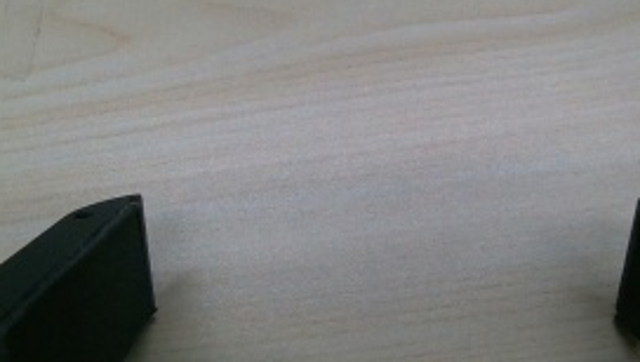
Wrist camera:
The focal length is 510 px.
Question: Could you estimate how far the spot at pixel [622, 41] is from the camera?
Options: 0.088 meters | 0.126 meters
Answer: 0.126 meters

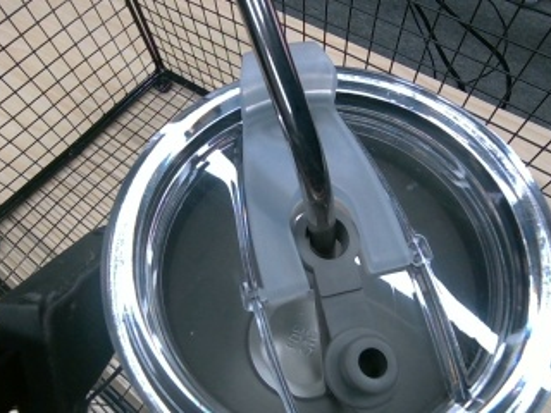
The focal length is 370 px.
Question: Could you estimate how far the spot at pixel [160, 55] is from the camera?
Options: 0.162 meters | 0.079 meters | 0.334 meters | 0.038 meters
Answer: 0.334 meters

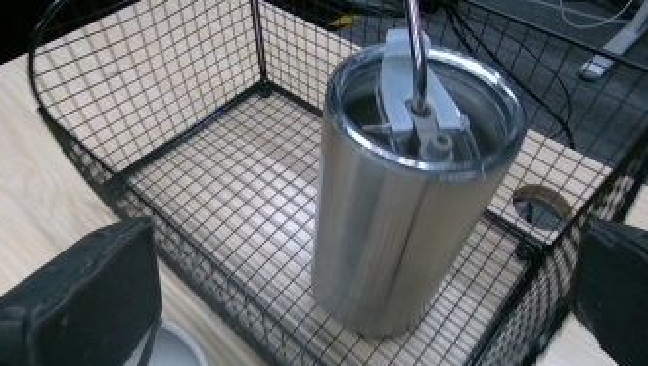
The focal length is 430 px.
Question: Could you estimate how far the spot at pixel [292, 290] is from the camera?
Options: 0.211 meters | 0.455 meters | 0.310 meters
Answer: 0.310 meters

